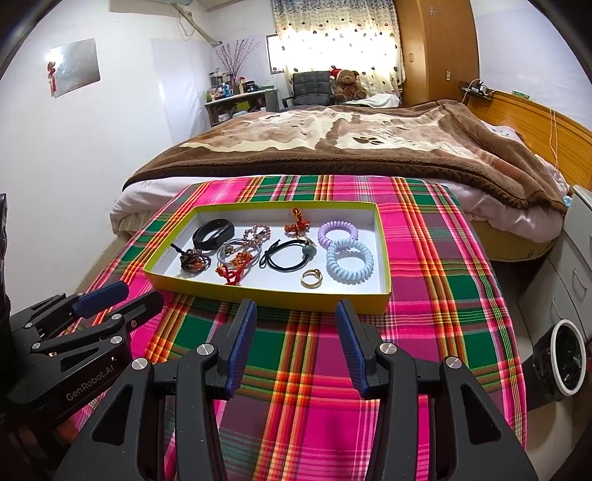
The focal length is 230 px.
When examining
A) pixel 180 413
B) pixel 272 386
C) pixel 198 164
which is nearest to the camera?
pixel 180 413

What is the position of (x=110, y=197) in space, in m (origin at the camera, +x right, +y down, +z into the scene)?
(-1.246, -0.343, 1.145)

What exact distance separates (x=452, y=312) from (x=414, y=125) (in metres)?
1.312

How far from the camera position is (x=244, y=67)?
2.042m

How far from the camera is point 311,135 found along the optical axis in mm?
919

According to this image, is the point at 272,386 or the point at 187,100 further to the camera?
the point at 187,100

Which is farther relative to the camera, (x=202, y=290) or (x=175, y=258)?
(x=175, y=258)

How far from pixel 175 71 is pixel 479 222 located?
2501 millimetres

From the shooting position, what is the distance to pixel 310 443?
0.121 m

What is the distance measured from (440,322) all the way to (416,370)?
0.514 feet

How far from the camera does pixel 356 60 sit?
5.942 ft

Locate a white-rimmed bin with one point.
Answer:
[566, 363]

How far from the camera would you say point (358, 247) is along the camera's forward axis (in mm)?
260

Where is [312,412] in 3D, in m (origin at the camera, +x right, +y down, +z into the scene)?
(0.014, 0.125, 0.141)

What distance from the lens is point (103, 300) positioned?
13.6 centimetres

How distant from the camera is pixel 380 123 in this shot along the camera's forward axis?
109.7cm

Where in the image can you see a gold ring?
[311,278]

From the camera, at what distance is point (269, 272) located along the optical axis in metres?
0.256

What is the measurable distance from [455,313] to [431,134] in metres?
1.177
